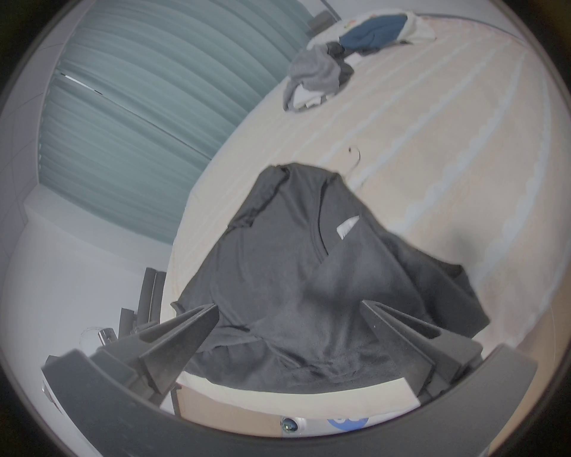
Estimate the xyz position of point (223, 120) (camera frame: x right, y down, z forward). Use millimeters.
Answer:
(-583, -1027, 1206)

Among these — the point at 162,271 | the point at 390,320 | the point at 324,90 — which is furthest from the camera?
the point at 162,271

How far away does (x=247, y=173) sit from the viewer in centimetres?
42.5

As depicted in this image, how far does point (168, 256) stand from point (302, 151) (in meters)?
2.665

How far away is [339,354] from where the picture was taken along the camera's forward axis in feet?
0.335

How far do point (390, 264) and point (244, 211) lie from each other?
256mm

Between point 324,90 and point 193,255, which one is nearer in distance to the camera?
point 324,90

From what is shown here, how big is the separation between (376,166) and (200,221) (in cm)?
63.5

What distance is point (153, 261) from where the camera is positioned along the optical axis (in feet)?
5.855

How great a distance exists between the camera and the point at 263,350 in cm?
15.7

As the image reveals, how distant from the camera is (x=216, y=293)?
27.8cm

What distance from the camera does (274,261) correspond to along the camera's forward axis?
8.30 inches

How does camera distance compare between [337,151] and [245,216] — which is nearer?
[337,151]

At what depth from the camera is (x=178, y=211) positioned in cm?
183.0

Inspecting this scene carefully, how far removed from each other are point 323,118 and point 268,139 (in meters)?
0.203

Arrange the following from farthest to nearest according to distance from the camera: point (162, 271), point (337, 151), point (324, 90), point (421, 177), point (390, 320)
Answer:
point (162, 271) → point (324, 90) → point (337, 151) → point (421, 177) → point (390, 320)

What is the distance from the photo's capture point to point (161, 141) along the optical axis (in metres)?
1.137

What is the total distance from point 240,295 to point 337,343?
0.548 feet

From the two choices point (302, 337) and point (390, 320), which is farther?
point (302, 337)

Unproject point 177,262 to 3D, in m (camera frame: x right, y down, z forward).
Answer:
(-0.545, 0.170, 0.672)

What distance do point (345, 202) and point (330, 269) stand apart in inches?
3.03

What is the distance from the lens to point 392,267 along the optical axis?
0.110 meters

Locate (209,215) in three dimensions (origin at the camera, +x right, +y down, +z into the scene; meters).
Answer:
(-0.273, -0.048, 0.524)
